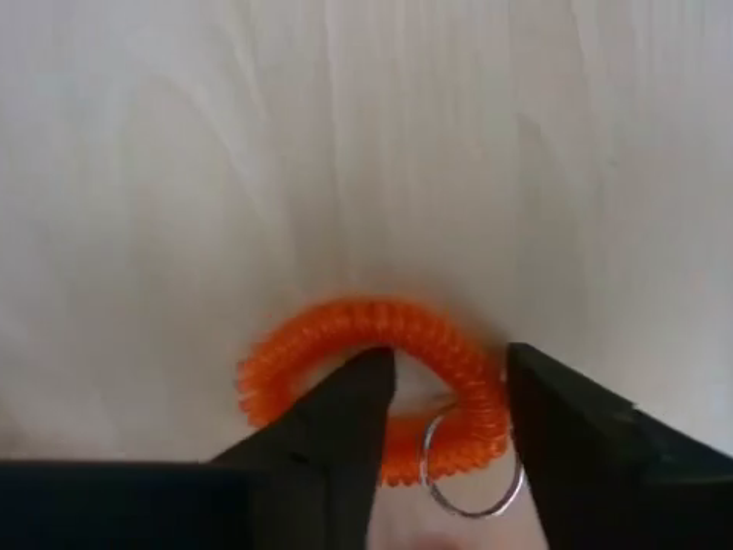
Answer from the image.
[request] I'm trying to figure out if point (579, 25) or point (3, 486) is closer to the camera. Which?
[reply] Point (3, 486).
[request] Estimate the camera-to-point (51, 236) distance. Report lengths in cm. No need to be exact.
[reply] 9 cm.
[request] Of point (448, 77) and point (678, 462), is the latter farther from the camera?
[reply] No.
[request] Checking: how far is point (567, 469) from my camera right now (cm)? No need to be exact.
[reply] 7 cm.
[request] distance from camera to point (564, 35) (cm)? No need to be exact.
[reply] 8 cm.
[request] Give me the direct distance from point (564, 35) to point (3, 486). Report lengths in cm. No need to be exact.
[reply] 9 cm.
